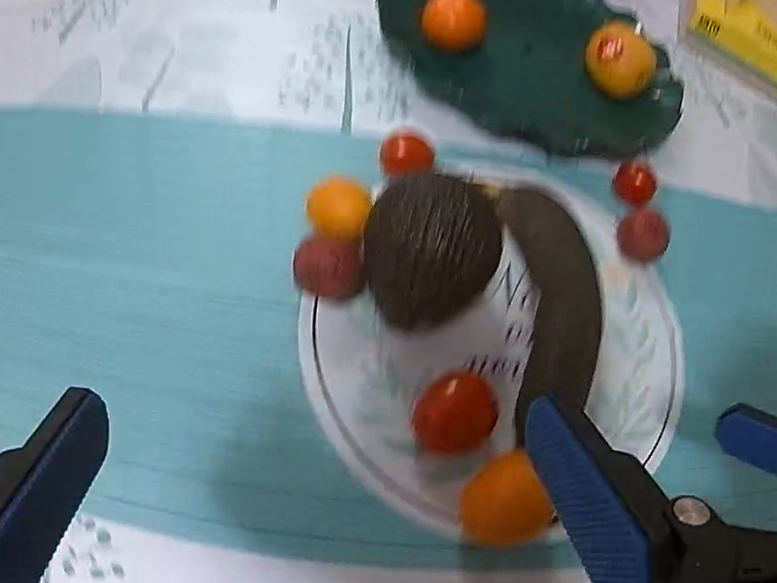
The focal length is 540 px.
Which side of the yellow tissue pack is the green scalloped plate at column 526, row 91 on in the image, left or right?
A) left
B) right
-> A)
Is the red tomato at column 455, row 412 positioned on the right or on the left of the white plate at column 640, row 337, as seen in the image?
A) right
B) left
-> B)
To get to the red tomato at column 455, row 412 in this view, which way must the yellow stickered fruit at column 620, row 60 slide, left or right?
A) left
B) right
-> A)
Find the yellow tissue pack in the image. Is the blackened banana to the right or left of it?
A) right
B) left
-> B)
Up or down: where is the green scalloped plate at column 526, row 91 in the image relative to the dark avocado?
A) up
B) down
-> A)
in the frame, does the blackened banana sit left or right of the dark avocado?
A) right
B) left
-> A)
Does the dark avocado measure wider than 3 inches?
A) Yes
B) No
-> B)
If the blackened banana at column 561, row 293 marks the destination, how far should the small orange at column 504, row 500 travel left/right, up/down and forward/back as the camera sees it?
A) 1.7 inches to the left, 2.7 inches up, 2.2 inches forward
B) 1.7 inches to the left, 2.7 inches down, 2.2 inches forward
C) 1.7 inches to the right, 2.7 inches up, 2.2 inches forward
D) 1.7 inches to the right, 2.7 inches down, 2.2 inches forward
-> C)
